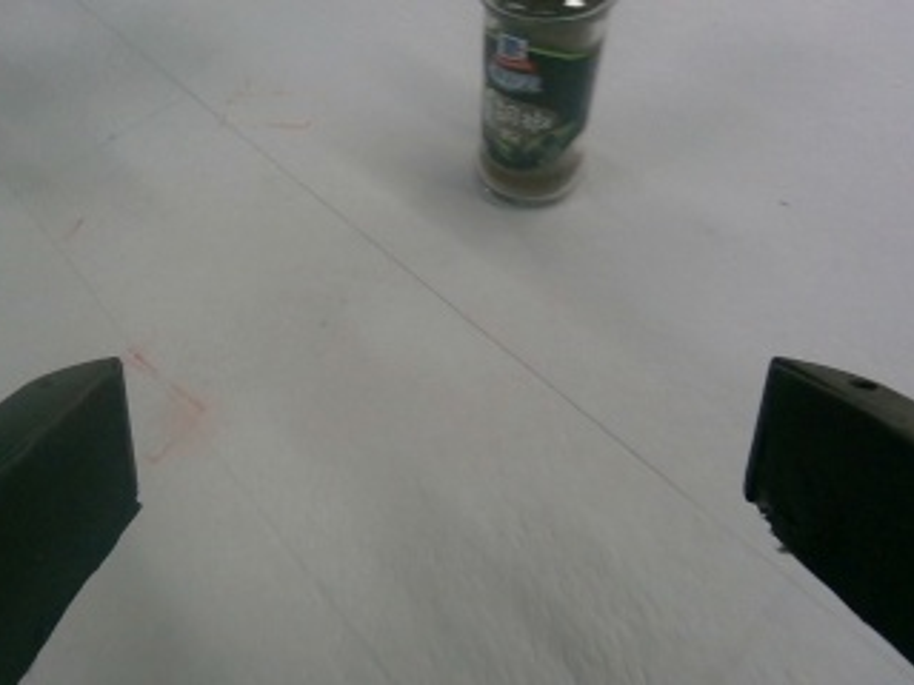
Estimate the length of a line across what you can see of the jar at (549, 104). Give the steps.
Actual span: about 3.5 cm
Endpoints: (481, 104), (589, 104)
Span in pixels = 589 - 481 = 108 px
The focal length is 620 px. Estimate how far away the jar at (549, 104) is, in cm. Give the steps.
Depth = focal length * actual span / span in pixels = 620 * 3.5 / 108 = 20.1 cm
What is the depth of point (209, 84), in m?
0.30
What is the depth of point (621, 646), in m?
0.16
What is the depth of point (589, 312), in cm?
20.8
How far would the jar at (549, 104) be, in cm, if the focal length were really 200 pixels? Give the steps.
Depth = focal length * actual span / span in pixels = 200 * 3.5 / 108 = 6.5 cm
